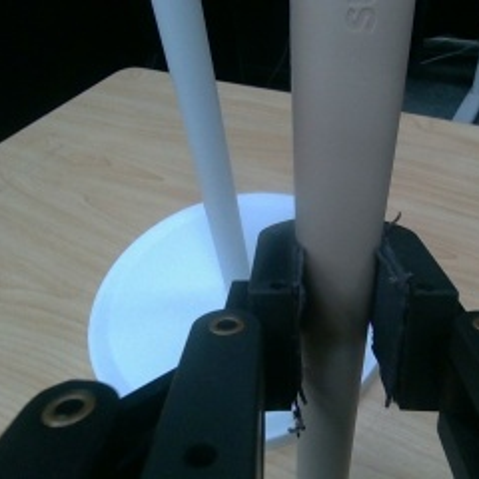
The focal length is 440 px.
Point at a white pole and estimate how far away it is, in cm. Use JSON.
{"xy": [172, 22], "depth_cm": 17.3}
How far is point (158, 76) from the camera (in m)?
0.591
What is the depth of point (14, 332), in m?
0.307
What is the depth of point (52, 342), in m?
0.298
